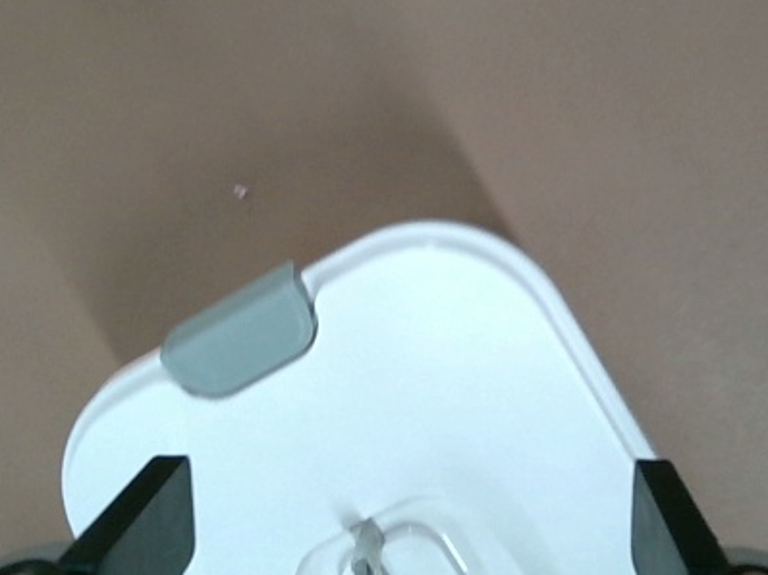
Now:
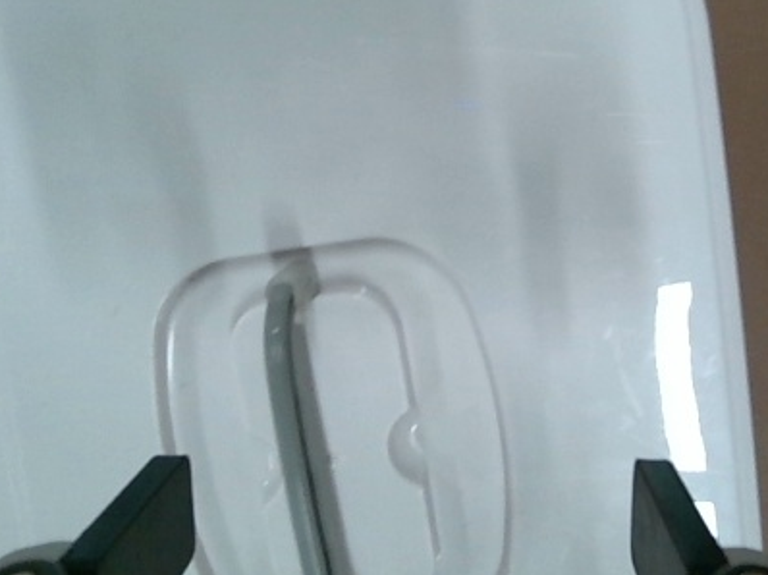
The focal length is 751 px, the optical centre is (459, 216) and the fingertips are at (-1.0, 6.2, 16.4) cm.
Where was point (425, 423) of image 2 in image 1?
out of view
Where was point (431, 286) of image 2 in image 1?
[452, 510]
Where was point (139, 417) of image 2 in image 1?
out of view
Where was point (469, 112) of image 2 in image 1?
[434, 408]
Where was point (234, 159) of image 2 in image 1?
[301, 485]
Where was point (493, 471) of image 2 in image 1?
out of view
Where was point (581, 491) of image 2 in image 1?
out of view
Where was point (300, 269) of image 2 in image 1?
[367, 532]
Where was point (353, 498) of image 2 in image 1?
out of view
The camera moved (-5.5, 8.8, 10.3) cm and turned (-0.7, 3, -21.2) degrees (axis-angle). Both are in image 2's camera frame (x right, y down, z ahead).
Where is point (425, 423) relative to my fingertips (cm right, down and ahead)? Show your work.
Match in image 1: out of view, so can't triangulate
Depth by eye: about 21.6 cm
Right of the camera = (x - centre x) * depth / focal length = (425 - 459) * 21.6 / 751 = -1.0 cm
Down from the camera = (y - centre y) * depth / focal length = (423 - 216) * 21.6 / 751 = 6.0 cm
From the fingertips = (right, down, depth) - fingertips = (-1.0, 6.0, 21.6) - (-1.0, 6.2, 16.4) = (0.0, -0.2, 5.2) cm
If I closed now, would that point be between the fingertips? no
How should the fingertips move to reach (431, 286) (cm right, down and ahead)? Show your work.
Match in image 1: (452, 510)
Lens distortion: small
Without the rotation = (452, 510) rotated by (0.7, -3, 21.2) degrees = (309, 472)
Disparity in y = 472 - 286 = 186 px
Pixels from centre = 472 - 216 = 256 px
Depth = (focal length * move down - pixels from centre * move ahead) / disparity = (751 * 8.8 - 256 * 10.3) / 186 = (6608.8 - 2636.8) / 186 = 3972 / 186 = 21.4 cm
Right of the camera = (x - centre x) * depth / focal length = (431 - 459) * 21.4 / 751 = -0.8 cm
Down from the camera = (y - centre y) * depth / focal length = (286 - 216) * 21.4 / 751 = 2.0 cm
From the fingertips = (right, down, depth) - fingertips = (-0.8, 2.0, 21.4) - (-1.0, 6.2, 16.4) = (0.2, -4.2, 5.0) cm
If I closed now, would that point be between the fingertips? no
